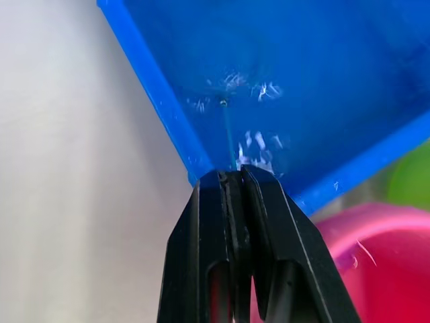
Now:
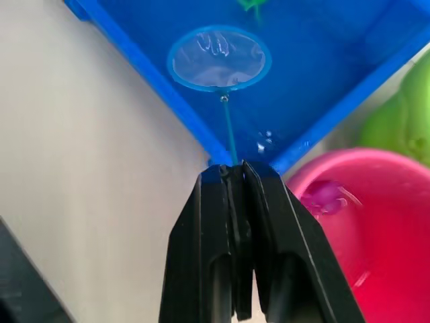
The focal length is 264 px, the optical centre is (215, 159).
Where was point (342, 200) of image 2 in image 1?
moved
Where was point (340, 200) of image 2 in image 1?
moved
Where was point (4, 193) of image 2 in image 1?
out of view
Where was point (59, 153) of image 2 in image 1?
out of view
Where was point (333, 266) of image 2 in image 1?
on the gripper
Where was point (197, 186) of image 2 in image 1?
on the gripper
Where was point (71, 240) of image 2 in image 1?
out of view
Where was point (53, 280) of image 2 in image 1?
out of view
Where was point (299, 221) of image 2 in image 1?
on the gripper
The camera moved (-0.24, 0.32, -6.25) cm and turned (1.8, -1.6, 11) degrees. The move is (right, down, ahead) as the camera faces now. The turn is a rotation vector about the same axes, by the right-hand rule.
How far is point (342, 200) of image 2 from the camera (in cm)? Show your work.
Same point in image 1: it moved, so can't triangulate
Depth by eye ≈ 20.4 cm
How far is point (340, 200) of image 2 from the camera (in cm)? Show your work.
Same point in image 1: it moved, so can't triangulate
Depth by eye ≈ 20.3 cm
